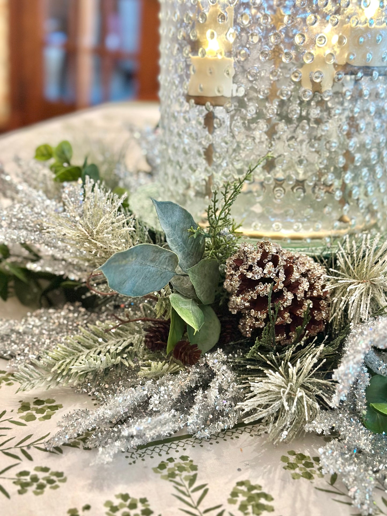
1. How far is the white wax candle near (211,76) from where the picture was taken?
58.4 cm
2. How far do you reckon the glittered brown pinecone near (285,291) is from pixel (375,76)?
18.3 cm
3. How far does pixel (165,379) sit from the sage green leaf cluster near (175,271)?
7.2 cm
